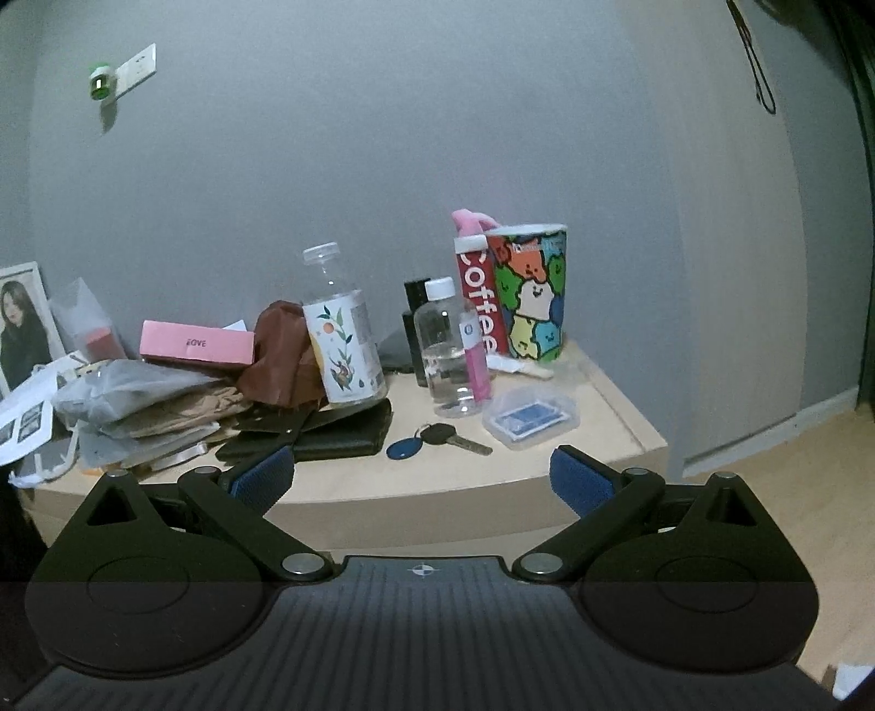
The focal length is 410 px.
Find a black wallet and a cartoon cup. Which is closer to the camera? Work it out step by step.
Black wallet: at (329, 433), depth ≈ 34.4 cm
Cartoon cup: at (526, 252), depth ≈ 39.4 cm
Comparison: 34.4 < 39.4
Closer: black wallet
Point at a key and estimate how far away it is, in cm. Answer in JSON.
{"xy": [442, 433], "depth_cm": 32.8}
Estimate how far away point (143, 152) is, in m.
0.600
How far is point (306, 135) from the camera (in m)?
0.578
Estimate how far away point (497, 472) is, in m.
0.265
